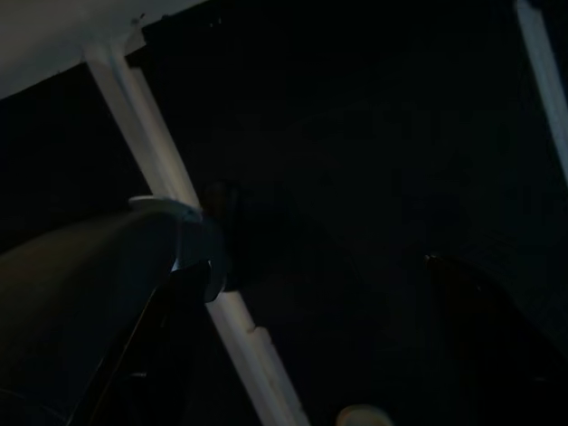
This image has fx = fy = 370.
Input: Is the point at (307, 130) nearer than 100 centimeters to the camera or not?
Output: yes
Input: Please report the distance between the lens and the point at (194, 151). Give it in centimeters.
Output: around 62.2 centimeters
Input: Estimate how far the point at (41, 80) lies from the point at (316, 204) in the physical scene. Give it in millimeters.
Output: around 504 millimeters
